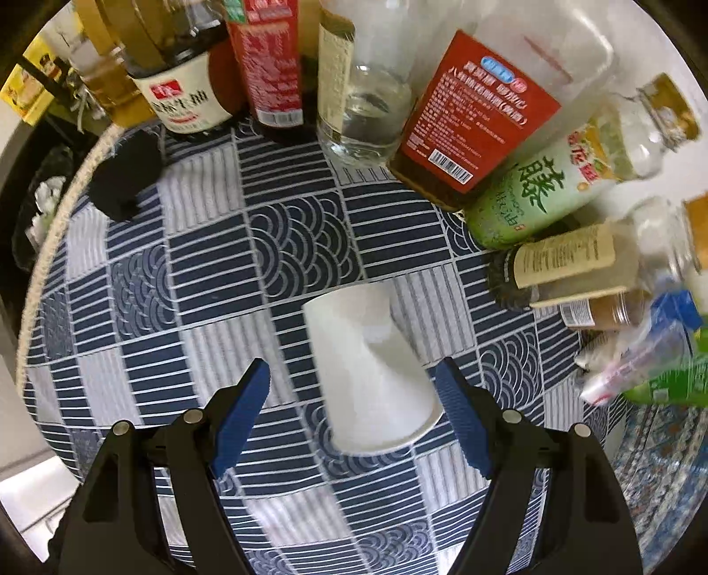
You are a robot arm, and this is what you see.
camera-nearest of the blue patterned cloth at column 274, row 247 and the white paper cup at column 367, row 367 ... the white paper cup
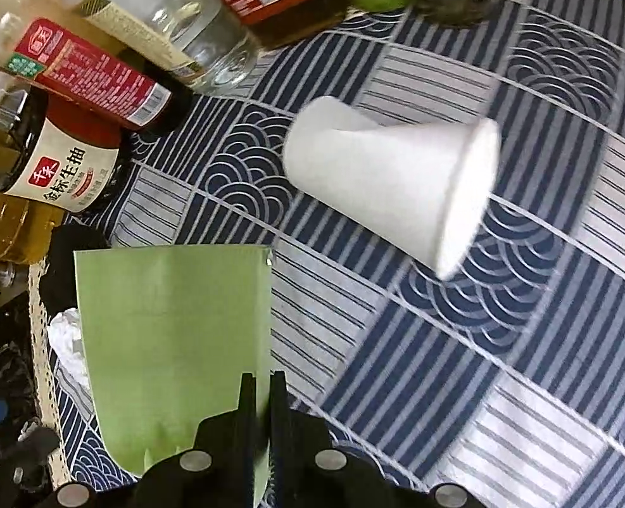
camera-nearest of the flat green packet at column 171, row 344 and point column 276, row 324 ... the flat green packet at column 171, row 344
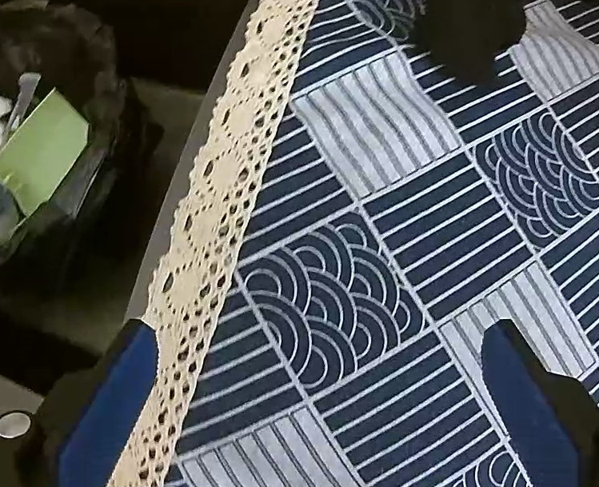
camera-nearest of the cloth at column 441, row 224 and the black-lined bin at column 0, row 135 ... the cloth
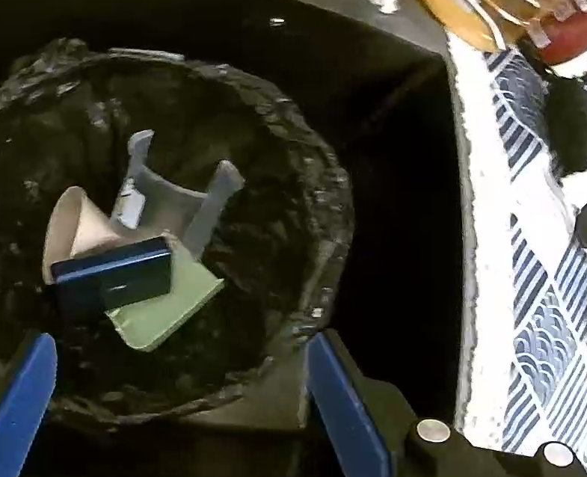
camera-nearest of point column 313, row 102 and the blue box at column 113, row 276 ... the blue box at column 113, row 276
